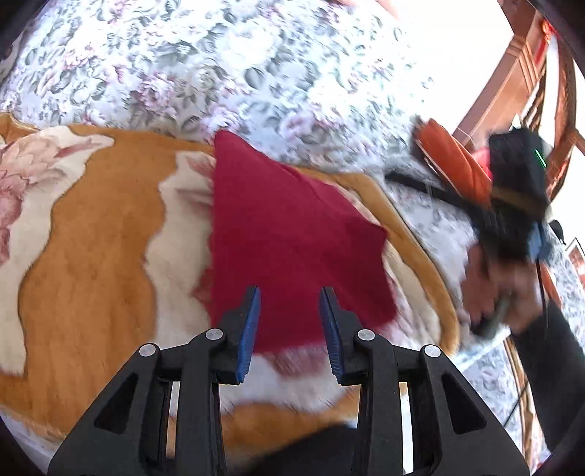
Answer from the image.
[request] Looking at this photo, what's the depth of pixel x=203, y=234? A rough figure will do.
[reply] 23 cm
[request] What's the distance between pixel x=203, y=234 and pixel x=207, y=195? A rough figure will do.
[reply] 7 cm
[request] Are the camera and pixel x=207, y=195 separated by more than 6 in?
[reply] yes
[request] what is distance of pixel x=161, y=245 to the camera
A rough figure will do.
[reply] 20 cm
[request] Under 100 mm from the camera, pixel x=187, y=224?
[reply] no
